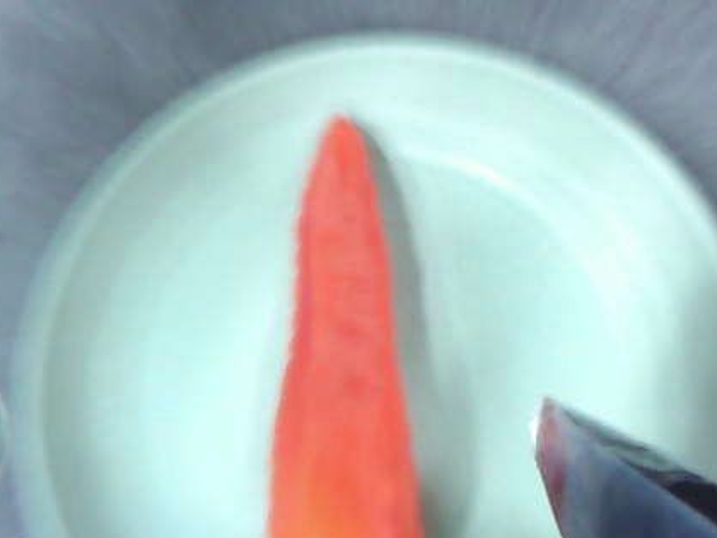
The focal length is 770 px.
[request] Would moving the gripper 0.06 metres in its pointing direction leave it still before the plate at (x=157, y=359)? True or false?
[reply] true
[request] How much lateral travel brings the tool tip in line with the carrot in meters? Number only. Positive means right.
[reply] +0.019
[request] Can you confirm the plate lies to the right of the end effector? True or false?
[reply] false
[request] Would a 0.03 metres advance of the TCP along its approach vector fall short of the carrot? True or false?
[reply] true
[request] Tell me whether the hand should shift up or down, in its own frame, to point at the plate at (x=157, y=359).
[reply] down
